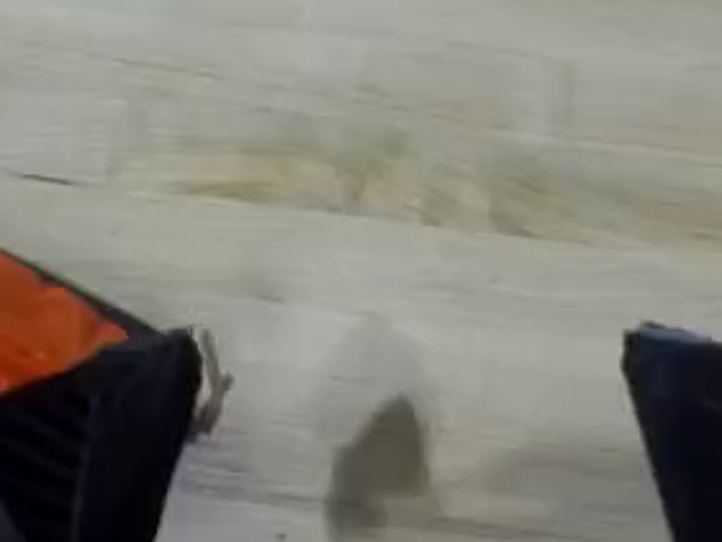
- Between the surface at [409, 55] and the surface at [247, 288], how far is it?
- 14 cm
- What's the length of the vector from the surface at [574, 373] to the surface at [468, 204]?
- 9 cm
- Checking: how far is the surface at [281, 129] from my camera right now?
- 46 cm
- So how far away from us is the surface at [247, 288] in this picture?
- 44 cm
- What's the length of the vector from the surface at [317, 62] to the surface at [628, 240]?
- 17 cm
